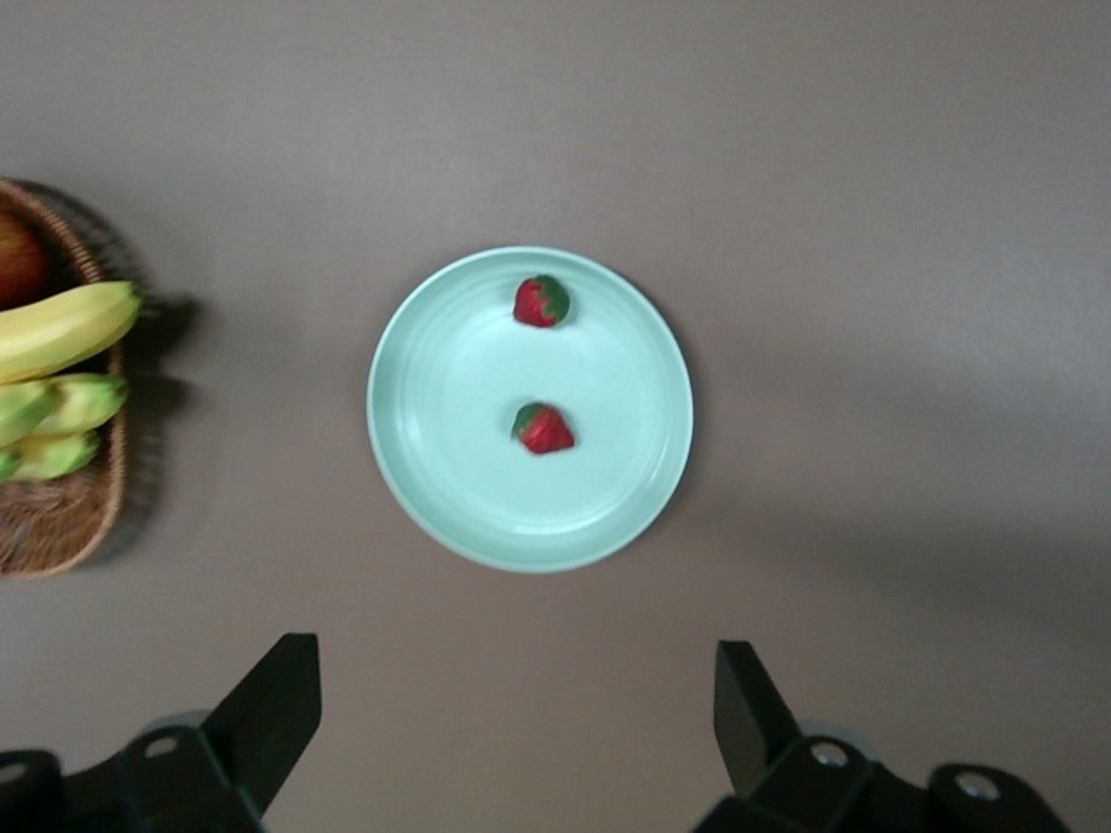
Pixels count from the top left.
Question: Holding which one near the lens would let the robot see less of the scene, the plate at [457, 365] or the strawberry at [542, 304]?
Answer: the plate

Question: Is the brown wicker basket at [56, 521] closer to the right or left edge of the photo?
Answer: left

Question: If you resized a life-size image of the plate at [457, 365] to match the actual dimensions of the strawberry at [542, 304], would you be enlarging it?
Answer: no

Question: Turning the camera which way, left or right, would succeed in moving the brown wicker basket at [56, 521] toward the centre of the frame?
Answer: left

